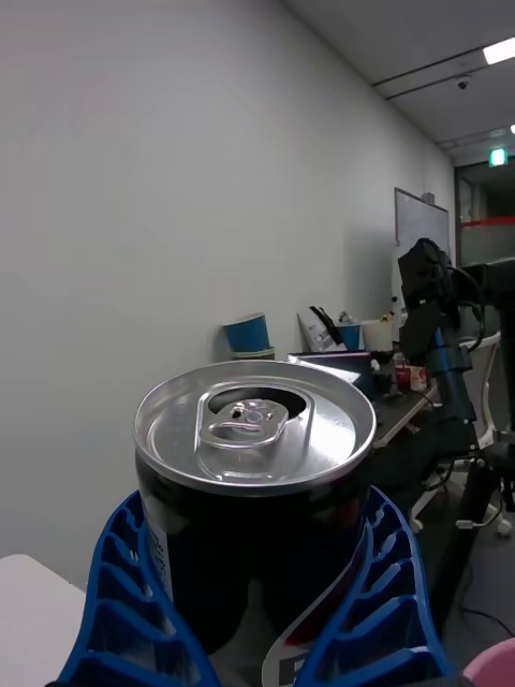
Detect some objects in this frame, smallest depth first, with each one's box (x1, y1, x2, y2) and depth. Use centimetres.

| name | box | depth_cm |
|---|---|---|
| blue paper cup | [224, 313, 270, 353] | 185.2 |
| white plastic container | [362, 320, 393, 352] | 262.1 |
| blue paper cup | [337, 324, 360, 352] | 264.4 |
| whiteboard | [395, 189, 450, 255] | 336.0 |
| black security camera | [455, 75, 471, 91] | 364.6 |

